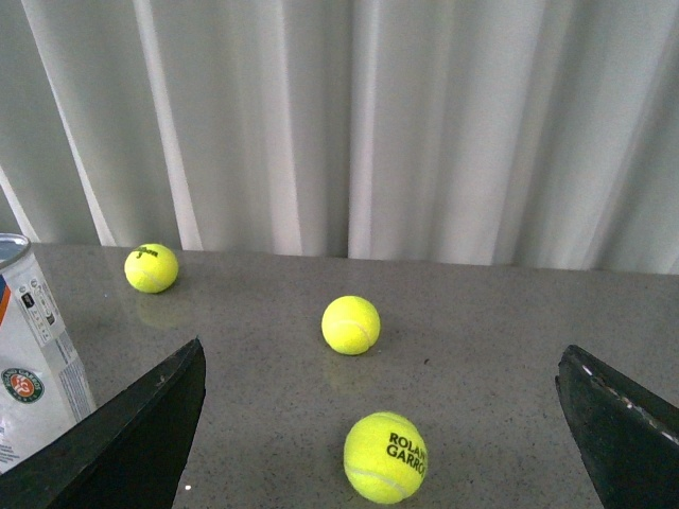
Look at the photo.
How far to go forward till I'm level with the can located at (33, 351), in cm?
Roughly 12.7 cm ahead of the tips.
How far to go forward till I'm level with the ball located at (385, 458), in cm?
Roughly 12.5 cm ahead of the tips.
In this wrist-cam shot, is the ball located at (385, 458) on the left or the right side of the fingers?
I'd say right.
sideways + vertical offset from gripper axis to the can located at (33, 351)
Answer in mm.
To center the can located at (33, 351) on the tool axis, the gripper moves 206 mm to the left and 117 mm down.
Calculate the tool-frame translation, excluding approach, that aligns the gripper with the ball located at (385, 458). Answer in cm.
The gripper should go 2.6 cm to the right and 22.1 cm down.
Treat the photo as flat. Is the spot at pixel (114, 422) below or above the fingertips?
The spot at pixel (114, 422) appears below the fingertips in the photo.
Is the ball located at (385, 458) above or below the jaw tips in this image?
The ball located at (385, 458) appears below the jaw tips in the image.
